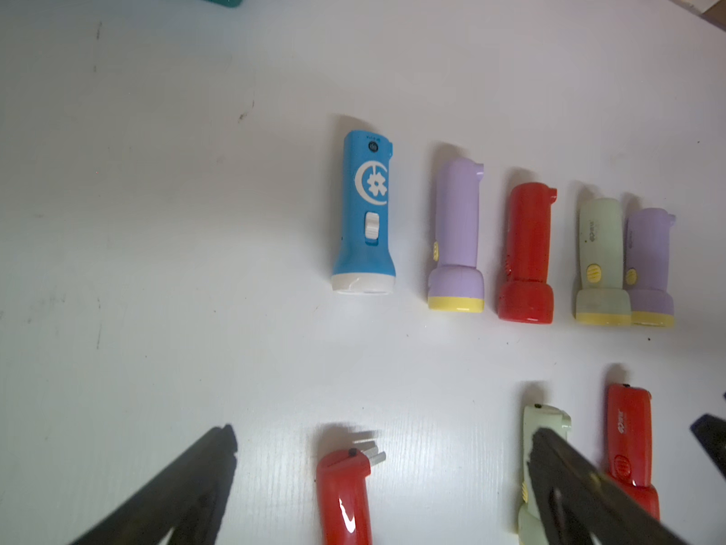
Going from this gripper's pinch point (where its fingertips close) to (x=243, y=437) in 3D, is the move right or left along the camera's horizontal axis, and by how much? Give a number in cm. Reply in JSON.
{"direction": "left", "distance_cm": 9.2}

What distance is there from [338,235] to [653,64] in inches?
18.28

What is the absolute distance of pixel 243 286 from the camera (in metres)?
0.231

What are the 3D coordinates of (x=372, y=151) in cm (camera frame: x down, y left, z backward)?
(-8.5, -0.8, -22.9)

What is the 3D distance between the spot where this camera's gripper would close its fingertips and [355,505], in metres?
0.168

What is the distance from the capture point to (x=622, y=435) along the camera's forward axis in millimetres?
294

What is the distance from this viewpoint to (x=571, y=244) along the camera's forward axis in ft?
1.035

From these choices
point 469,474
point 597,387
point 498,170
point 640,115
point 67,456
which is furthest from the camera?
point 640,115

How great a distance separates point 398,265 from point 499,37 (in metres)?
0.249

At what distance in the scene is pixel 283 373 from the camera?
0.774ft

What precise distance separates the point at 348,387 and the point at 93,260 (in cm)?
19.3

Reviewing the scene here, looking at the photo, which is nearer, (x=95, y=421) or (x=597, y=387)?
(x=95, y=421)

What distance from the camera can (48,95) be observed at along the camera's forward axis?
207 mm

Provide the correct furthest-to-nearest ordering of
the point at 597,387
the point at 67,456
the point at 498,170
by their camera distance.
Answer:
the point at 597,387 > the point at 498,170 > the point at 67,456

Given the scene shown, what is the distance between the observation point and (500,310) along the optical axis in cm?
27.0

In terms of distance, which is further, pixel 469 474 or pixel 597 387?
pixel 597 387

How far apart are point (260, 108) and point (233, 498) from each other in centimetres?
27.1

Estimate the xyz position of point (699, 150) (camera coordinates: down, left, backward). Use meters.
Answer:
(-0.156, -0.459, -0.382)

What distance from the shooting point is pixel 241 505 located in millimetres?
225

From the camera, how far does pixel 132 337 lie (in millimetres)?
213

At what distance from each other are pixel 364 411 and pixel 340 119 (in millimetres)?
228

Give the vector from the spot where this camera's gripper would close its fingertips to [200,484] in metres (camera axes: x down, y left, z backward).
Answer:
(0.001, 0.048, 0.014)

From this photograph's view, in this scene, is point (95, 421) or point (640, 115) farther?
point (640, 115)

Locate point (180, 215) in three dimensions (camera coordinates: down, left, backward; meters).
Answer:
(-0.038, 0.127, -0.223)

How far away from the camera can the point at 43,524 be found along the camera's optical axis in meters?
0.198

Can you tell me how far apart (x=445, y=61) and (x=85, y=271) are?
0.327m

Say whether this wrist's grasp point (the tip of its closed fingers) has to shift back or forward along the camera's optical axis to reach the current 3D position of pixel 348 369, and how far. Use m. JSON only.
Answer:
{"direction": "forward", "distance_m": 0.153}
